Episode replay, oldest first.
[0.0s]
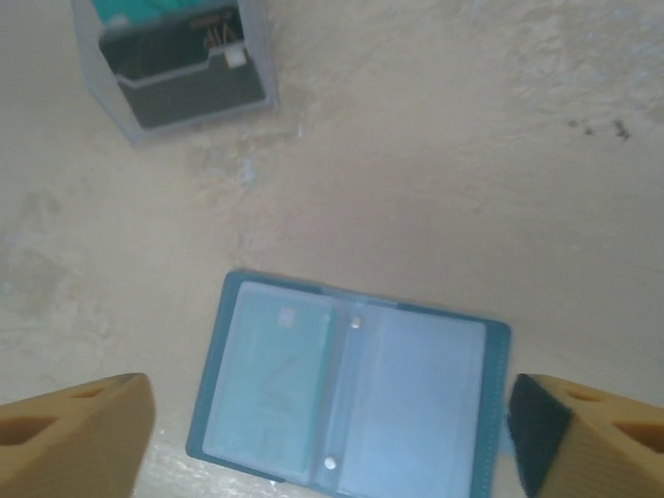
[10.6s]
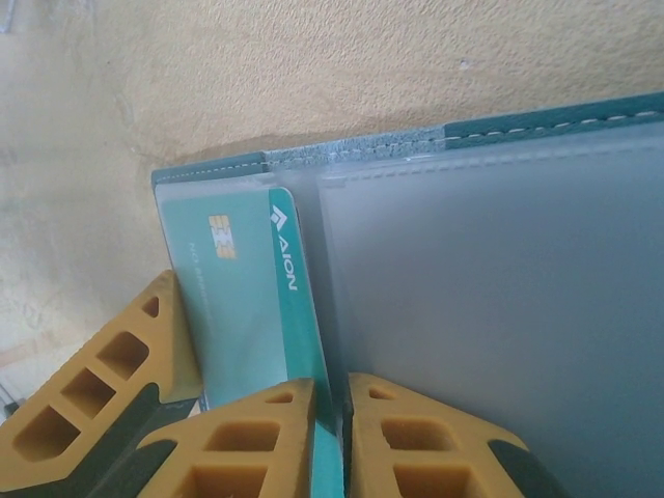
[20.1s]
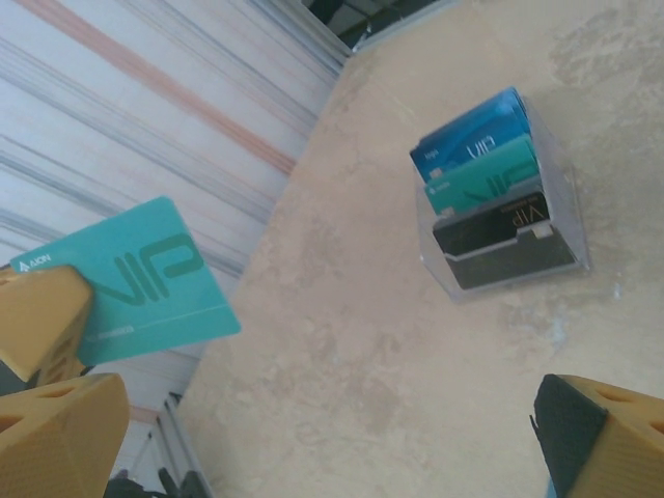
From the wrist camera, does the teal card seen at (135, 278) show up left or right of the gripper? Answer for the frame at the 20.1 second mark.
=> left
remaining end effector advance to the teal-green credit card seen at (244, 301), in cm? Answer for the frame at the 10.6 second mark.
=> 2.0 centimetres
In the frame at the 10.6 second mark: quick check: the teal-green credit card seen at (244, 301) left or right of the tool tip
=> left
